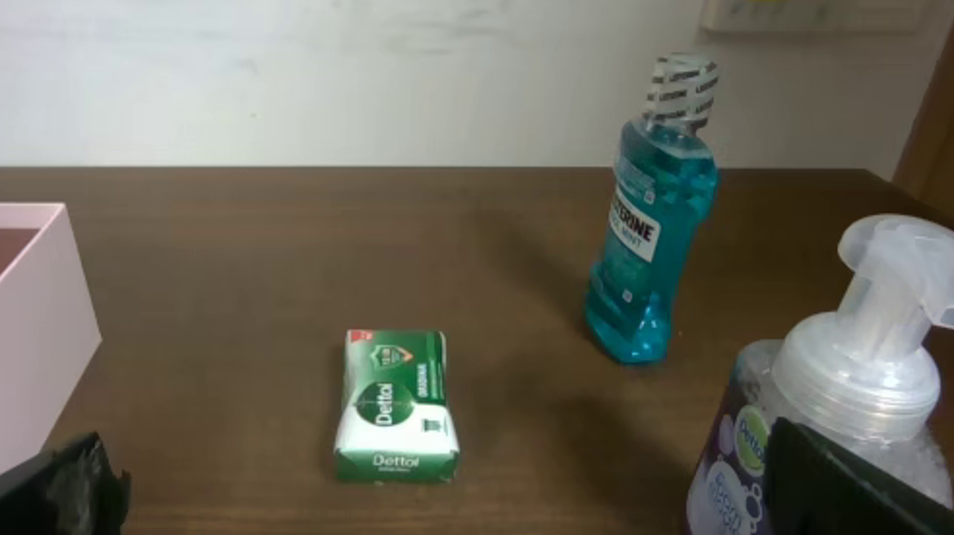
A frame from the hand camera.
(1) Pushing the teal mouthwash bottle located at x=666, y=167 from its right side in the image, would it travel toward the edge or the middle of the photo?
Solution: the middle
(2) If this scene were split into depth-ordered layers for compositing, would the layer for the green soap packet located at x=394, y=444 sit below the layer for the pump bottle located at x=842, y=377?
Solution: yes
(3) Would a small rightward shift of the gripper, as seen by the wrist camera, take it away from or toward the teal mouthwash bottle located at x=666, y=167?
Solution: toward
(4) To increase the gap between the pump bottle located at x=842, y=377 and the green soap packet located at x=394, y=444 by moving only the pump bottle located at x=842, y=377, do I sweep it left or right in the image?
Solution: right
(5) Were the wrist camera rolled upside down about its lens axis, would the green soap packet located at x=394, y=444 show up to the right or left of the pump bottle located at x=842, y=377?
Solution: right
(6) With fake shallow focus locked on the nearest part of the scene, which of the pump bottle located at x=842, y=377 or the teal mouthwash bottle located at x=666, y=167 would look crisper?
Solution: the pump bottle
